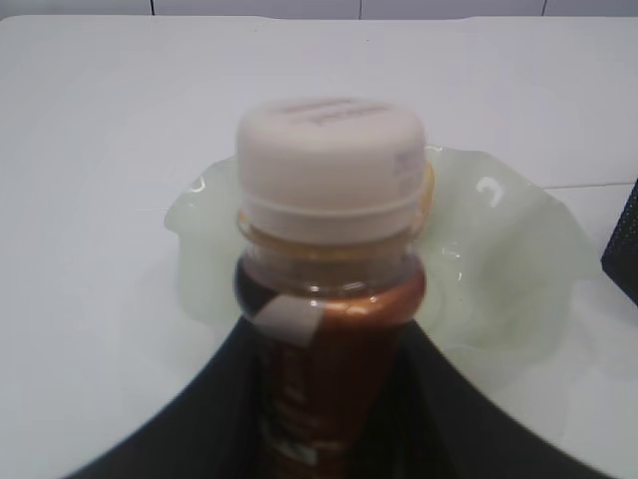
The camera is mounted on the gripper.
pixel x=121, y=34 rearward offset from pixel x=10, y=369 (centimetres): 51
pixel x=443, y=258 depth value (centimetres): 31
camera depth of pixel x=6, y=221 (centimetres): 34
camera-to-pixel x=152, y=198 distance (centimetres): 37
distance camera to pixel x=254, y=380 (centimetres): 9
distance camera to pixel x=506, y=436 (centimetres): 7
